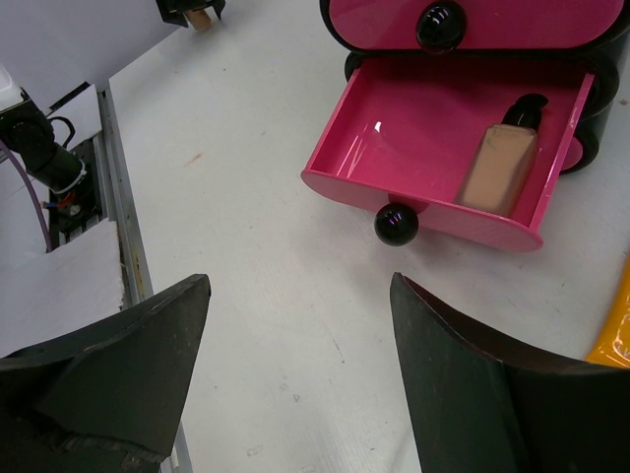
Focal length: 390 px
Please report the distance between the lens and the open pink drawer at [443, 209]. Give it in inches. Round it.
9 in
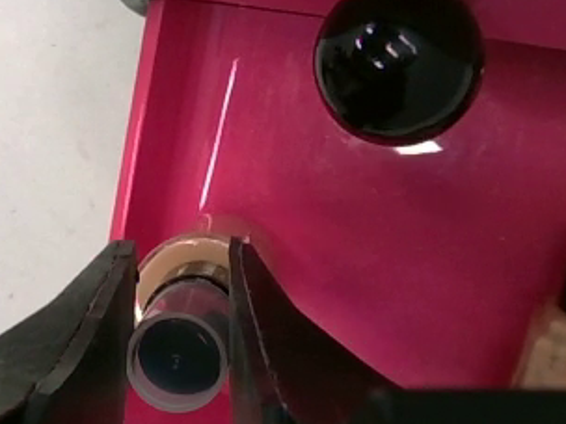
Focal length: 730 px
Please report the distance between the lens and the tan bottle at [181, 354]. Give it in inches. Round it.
6 in
